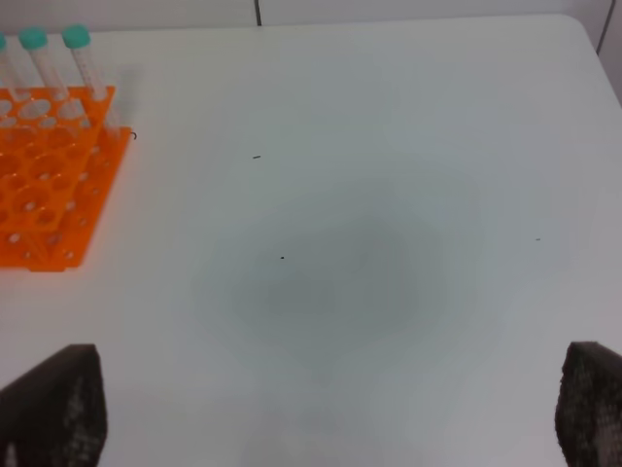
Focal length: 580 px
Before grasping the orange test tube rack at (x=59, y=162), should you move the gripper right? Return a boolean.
False
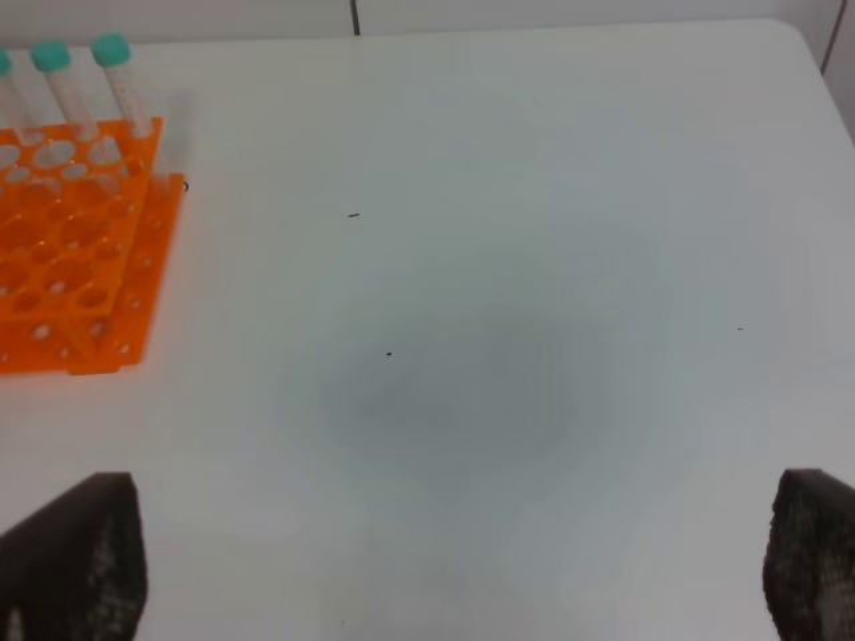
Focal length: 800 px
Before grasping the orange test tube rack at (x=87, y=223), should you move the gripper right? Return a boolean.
False
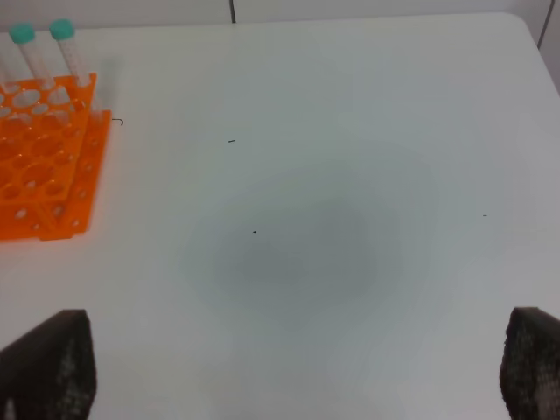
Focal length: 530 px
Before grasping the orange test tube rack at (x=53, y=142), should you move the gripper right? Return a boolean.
False
